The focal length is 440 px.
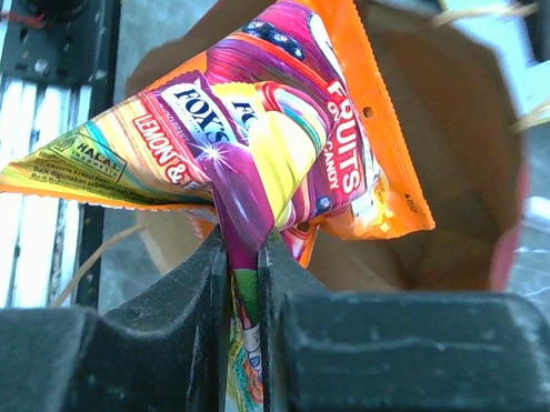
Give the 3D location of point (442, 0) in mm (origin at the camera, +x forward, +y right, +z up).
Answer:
(641, 253, 310)

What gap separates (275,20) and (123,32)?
35.6 cm

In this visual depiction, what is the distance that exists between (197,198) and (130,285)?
30.0cm

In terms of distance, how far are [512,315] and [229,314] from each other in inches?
3.66

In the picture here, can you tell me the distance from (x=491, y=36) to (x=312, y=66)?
588 mm

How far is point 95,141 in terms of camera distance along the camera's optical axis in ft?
0.376

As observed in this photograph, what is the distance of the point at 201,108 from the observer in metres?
0.124

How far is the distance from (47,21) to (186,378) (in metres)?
0.458

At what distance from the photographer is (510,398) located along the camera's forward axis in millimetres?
31

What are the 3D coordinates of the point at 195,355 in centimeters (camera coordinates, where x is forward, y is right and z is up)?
(6.5, -1.2, -2.2)

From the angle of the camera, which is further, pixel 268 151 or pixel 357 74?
pixel 357 74

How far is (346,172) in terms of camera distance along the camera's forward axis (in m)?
0.168

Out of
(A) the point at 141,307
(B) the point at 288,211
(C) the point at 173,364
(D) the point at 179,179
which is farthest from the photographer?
(B) the point at 288,211

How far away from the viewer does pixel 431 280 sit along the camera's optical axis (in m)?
0.474

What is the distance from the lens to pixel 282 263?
10.4 centimetres

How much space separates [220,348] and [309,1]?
144 millimetres

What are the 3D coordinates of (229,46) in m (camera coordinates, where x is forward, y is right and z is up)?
(0.145, -0.016, 0.054)

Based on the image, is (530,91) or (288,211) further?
(530,91)

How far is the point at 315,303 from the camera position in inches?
1.40

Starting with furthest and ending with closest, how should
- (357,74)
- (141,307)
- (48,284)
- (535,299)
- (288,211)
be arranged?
(535,299)
(48,284)
(357,74)
(288,211)
(141,307)

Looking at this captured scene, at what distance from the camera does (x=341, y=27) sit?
176 mm

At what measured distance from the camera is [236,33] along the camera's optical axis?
15.2 cm

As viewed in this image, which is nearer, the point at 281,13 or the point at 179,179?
the point at 179,179
